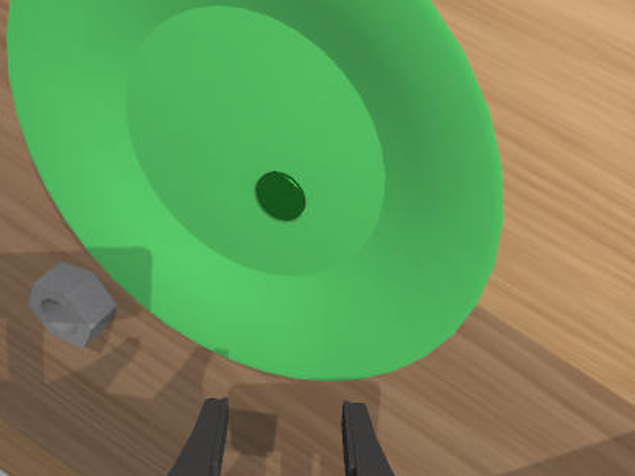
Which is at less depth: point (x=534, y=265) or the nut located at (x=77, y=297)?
point (x=534, y=265)

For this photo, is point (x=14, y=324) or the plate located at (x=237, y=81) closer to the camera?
plate located at (x=237, y=81)

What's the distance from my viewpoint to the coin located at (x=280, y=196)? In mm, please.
222

